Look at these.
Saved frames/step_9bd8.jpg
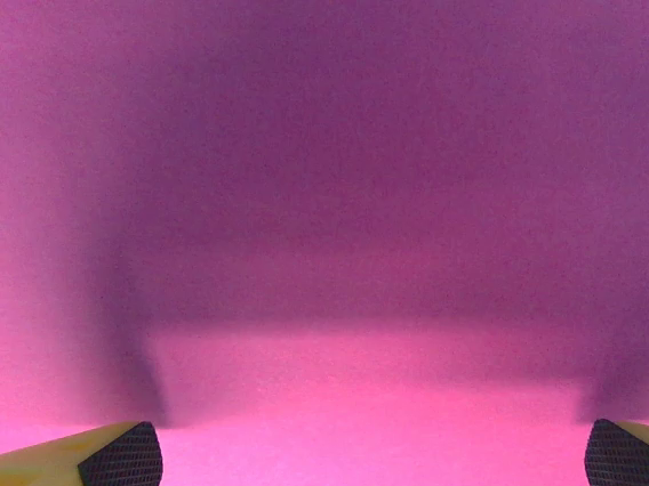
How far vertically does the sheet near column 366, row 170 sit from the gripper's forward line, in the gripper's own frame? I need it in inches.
Up by 2.1 inches.
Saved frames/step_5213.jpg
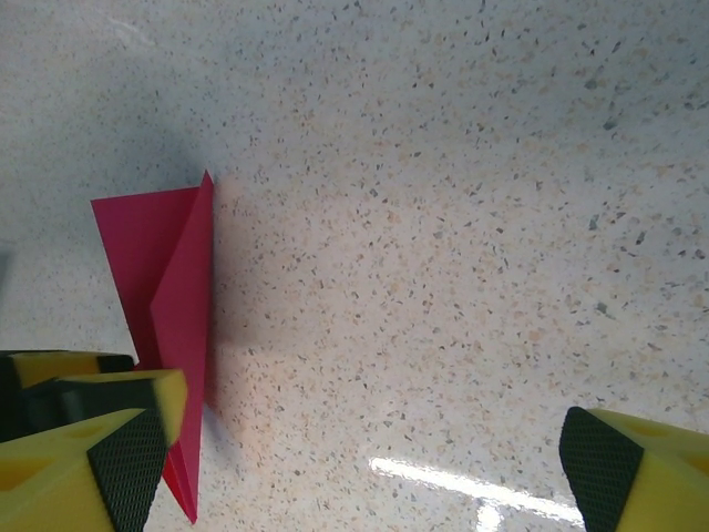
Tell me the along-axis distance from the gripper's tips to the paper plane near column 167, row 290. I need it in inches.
5.3 inches.
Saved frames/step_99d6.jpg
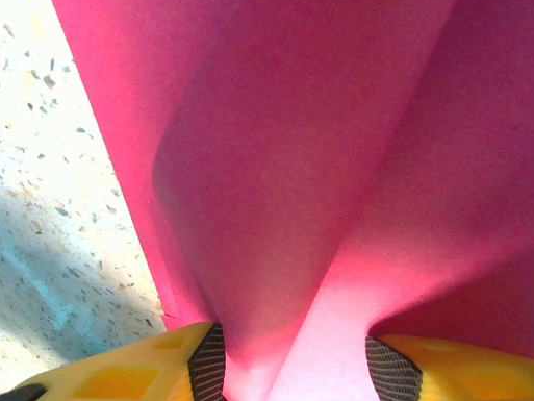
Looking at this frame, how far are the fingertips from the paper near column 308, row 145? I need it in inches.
1.9 inches.
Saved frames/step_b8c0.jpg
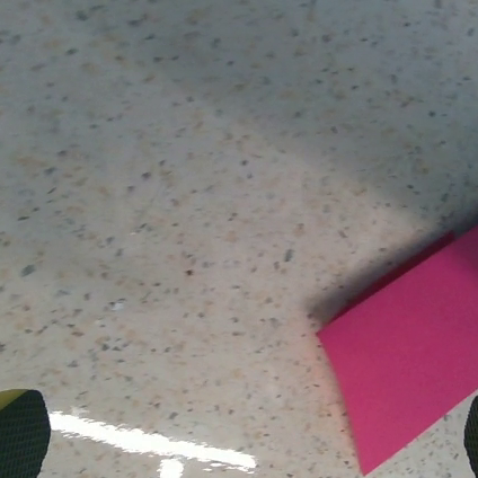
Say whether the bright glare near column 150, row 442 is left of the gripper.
Yes.
